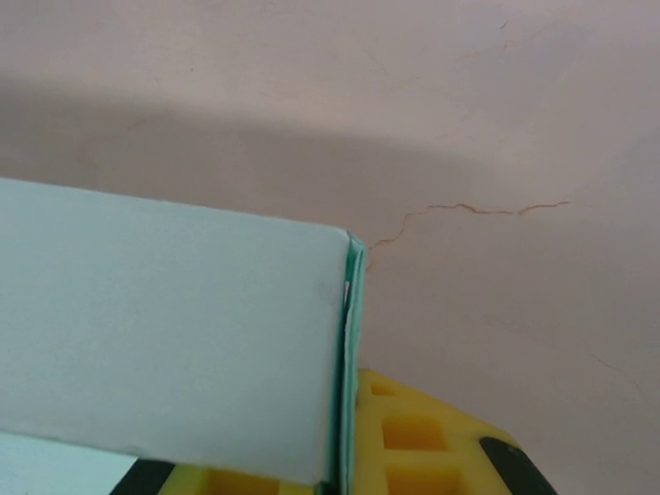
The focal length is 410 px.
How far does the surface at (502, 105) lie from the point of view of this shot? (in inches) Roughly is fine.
approximately 8 inches
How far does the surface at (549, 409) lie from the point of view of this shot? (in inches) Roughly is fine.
approximately 6 inches
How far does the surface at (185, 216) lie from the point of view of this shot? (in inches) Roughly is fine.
approximately 3 inches
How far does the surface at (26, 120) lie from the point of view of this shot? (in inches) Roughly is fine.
approximately 7 inches
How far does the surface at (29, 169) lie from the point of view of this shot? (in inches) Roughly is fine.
approximately 7 inches
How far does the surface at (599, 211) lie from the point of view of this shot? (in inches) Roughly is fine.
approximately 7 inches
